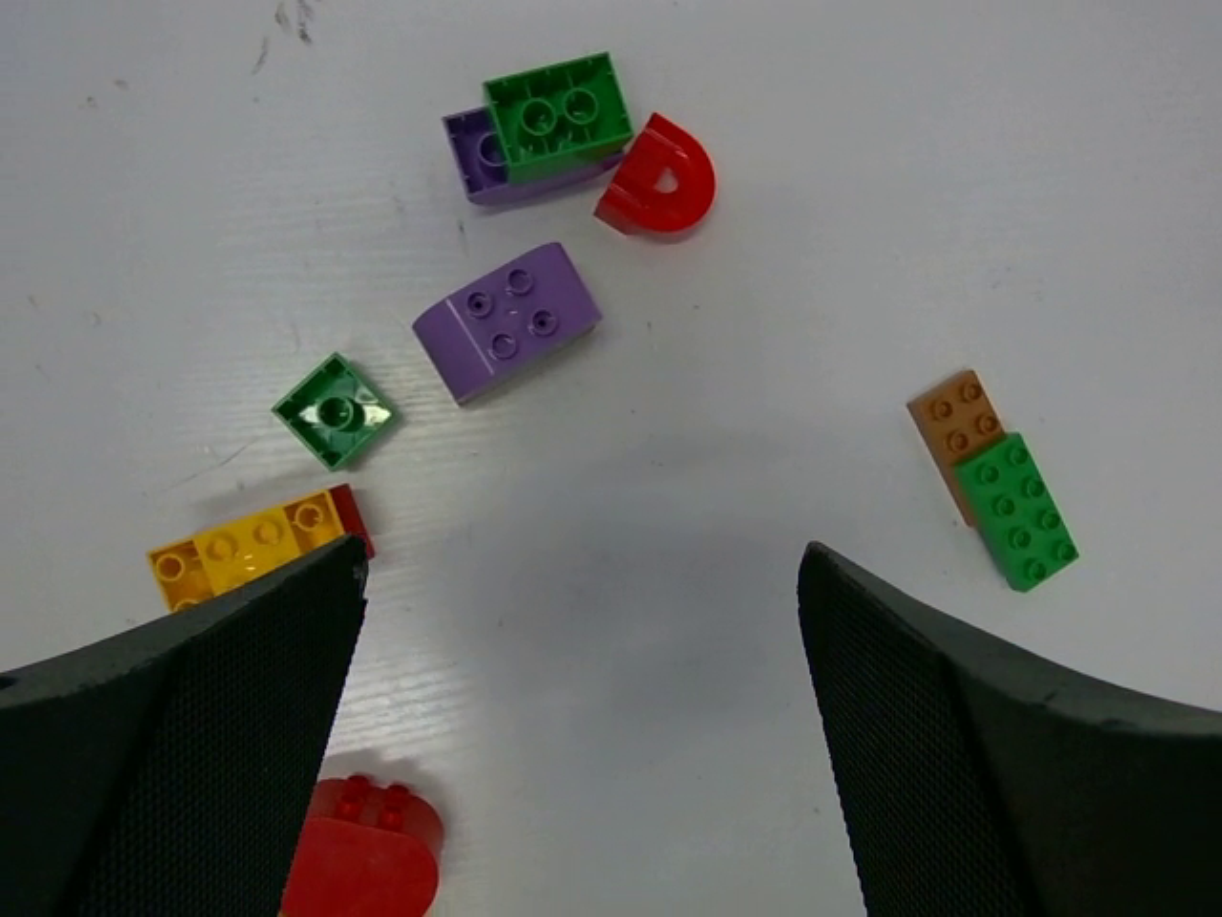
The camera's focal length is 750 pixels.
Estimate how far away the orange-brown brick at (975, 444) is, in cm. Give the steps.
Actual size ≈ 3.1 cm
Edge pixels: (937, 463), (1002, 431)
Size in pixels = √((1002 - 937)² + (463 - 431)²) = 72 px
Depth = focal length × actual size / size in pixels = 750 × 3.1 / 72 = 32.3 cm
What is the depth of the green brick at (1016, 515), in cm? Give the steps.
Actual size ≈ 6.2 cm
Edge pixels: (984, 451), (1047, 577)
Size in pixels = √((1047 - 984)² + (577 - 451)²) = 141 px
Depth = focal length × actual size / size in pixels = 750 × 6.2 / 141 = 33.0 cm
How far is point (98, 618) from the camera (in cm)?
28.1
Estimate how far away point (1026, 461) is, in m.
0.318
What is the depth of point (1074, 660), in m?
0.347
